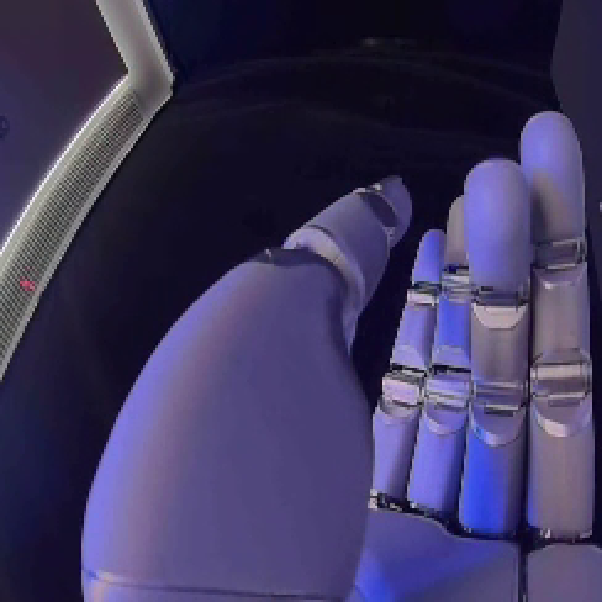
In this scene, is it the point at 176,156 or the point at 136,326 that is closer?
the point at 136,326

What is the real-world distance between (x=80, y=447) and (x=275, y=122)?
91.8 cm

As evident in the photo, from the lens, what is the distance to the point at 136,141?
4.340ft

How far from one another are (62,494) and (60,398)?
0.771 feet

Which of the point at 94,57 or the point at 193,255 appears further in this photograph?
the point at 94,57

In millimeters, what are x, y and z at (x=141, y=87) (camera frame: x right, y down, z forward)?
(-745, -779, 1341)

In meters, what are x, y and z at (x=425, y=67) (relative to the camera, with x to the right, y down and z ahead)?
(0.354, -0.558, 0.852)

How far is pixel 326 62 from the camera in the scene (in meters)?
1.008

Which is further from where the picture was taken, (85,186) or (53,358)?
(85,186)

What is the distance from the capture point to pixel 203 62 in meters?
1.338

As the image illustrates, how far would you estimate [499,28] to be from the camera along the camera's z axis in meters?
0.766

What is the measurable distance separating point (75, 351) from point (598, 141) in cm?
125.8

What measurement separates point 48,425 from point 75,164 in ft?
2.731

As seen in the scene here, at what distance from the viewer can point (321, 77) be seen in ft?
3.220

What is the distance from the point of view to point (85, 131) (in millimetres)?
1186

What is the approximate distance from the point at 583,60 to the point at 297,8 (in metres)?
0.986

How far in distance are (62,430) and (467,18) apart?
1531 millimetres

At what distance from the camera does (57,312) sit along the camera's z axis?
1.020 meters

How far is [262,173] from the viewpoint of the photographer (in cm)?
88.6

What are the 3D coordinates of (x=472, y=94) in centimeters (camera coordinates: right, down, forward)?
(44.9, -45.0, 75.6)

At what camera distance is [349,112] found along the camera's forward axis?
866 millimetres
